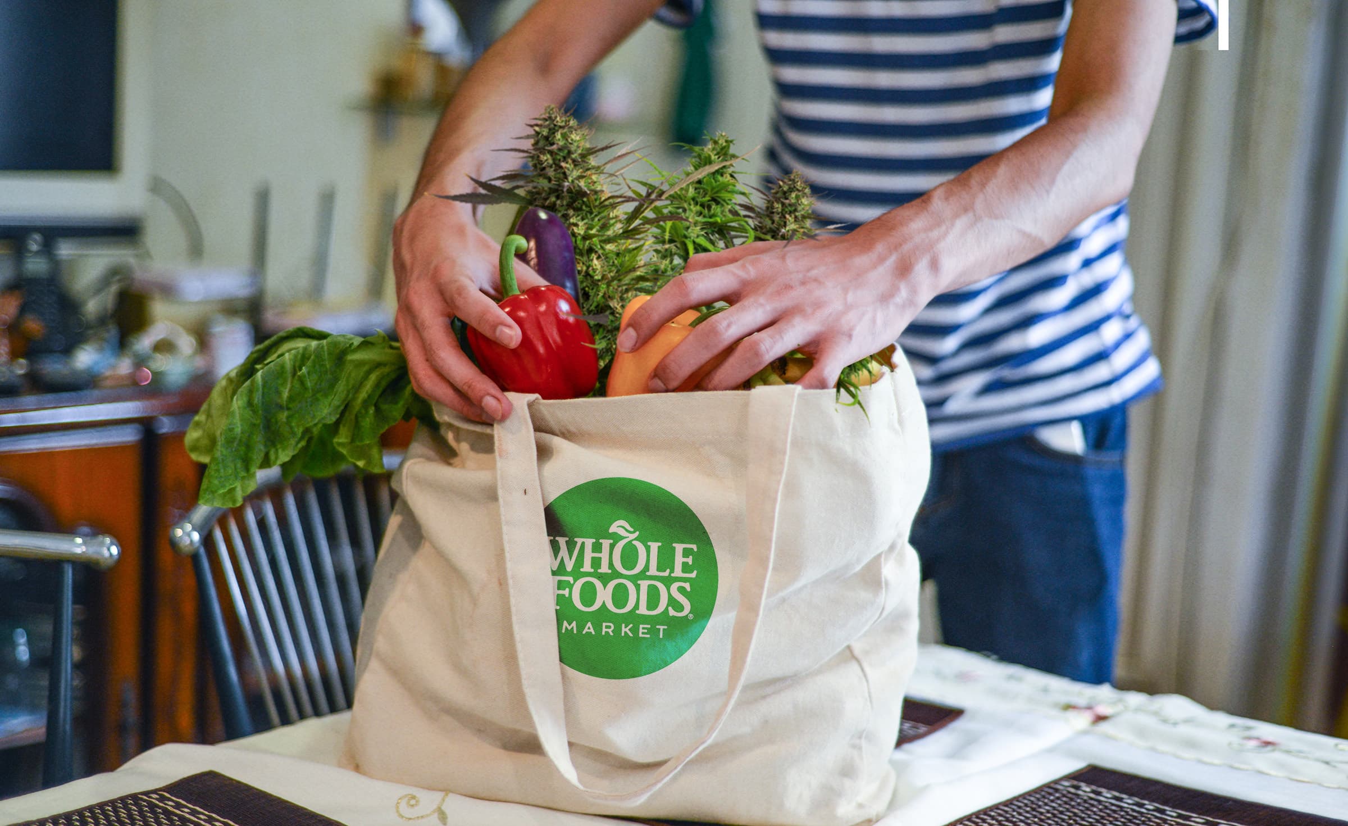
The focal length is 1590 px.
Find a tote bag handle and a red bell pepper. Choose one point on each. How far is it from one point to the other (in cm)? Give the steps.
Tote bag handle: at (540, 575), depth: about 91.1 cm
Red bell pepper: at (541, 339), depth: about 93.7 cm
Offset across the image: about 13.7 cm
Depth offset = 93.7 - 91.1 = 2.6 cm
Straight-line distance = sqrt(offset across the image^2 + depth offset^2) = sqrt(13.7^2 + 2.6^2) = 13.9 cm
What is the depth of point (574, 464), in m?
0.92
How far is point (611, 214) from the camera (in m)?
1.02
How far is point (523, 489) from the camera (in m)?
0.91
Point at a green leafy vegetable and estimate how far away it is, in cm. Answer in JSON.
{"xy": [302, 412], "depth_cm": 103.0}
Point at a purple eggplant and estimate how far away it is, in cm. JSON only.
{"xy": [549, 249], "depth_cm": 98.8}
